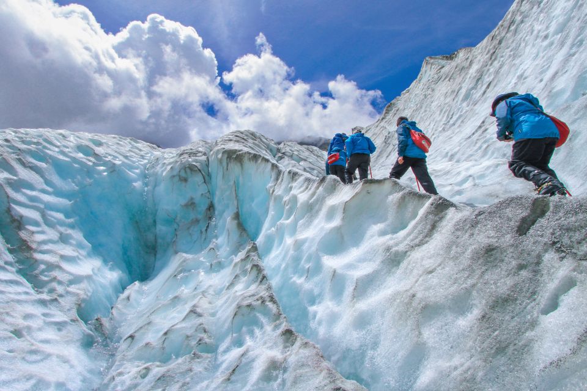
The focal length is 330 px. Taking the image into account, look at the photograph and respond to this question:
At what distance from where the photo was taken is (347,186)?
3.56 meters

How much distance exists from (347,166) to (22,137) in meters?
5.76

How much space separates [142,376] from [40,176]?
13.7 feet

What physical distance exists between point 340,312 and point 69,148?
633 centimetres

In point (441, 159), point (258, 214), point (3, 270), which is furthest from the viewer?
point (441, 159)

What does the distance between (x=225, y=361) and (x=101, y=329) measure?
2104mm

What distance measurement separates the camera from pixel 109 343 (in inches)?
153

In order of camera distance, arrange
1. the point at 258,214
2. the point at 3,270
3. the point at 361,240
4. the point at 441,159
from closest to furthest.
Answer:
1. the point at 361,240
2. the point at 3,270
3. the point at 258,214
4. the point at 441,159

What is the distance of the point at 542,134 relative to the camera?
3.21m

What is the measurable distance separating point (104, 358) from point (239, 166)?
3768 millimetres

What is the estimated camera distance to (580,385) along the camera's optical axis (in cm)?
126

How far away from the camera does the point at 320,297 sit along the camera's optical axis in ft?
9.72

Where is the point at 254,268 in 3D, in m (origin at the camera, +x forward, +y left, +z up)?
(3.83, 0.45, -0.84)

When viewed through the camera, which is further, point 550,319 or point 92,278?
point 92,278

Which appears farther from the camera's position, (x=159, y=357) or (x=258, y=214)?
(x=258, y=214)

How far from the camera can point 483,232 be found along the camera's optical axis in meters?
2.02

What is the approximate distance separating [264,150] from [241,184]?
363cm

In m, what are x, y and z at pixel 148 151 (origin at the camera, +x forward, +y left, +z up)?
(8.65, 3.76, 1.15)

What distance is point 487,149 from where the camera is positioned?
6645mm

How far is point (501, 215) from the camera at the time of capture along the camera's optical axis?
1.99 meters

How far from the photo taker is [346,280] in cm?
275

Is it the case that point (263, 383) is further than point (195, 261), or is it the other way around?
point (195, 261)

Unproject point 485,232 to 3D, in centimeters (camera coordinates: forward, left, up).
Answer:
(201, -115, -22)
